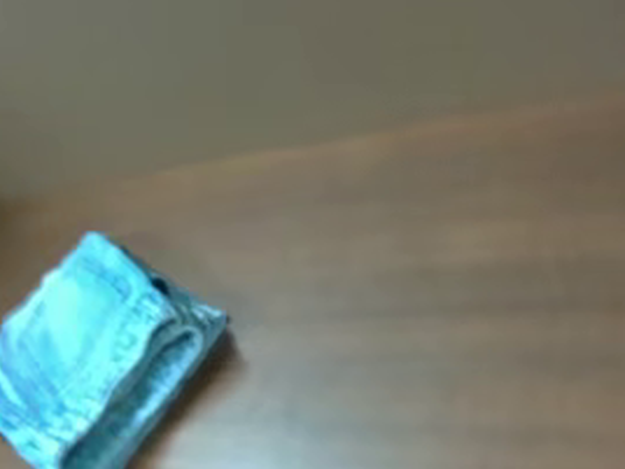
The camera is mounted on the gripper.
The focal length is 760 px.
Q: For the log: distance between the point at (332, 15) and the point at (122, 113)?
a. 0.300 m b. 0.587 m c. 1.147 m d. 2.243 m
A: a
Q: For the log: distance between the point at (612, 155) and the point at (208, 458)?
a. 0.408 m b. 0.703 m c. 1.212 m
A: a
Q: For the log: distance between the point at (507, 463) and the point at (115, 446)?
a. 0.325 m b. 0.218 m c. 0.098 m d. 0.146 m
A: a
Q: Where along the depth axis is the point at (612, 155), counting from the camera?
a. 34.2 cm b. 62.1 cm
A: b
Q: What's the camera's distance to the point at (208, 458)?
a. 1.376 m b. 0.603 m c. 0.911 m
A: b
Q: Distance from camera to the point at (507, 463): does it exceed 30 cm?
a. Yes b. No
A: a
